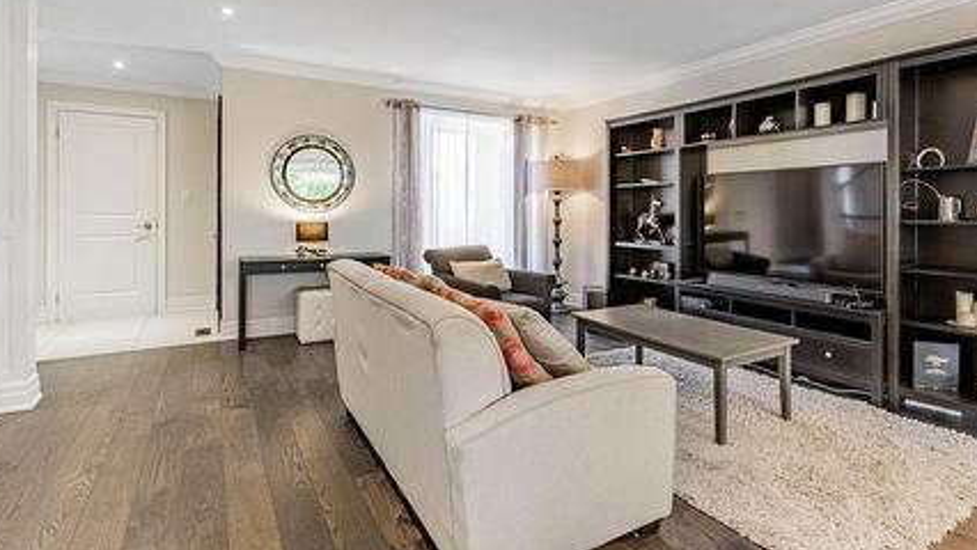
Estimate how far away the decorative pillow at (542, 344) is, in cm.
181.2
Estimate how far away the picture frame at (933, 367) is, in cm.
303.5
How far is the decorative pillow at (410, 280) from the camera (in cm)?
239.8
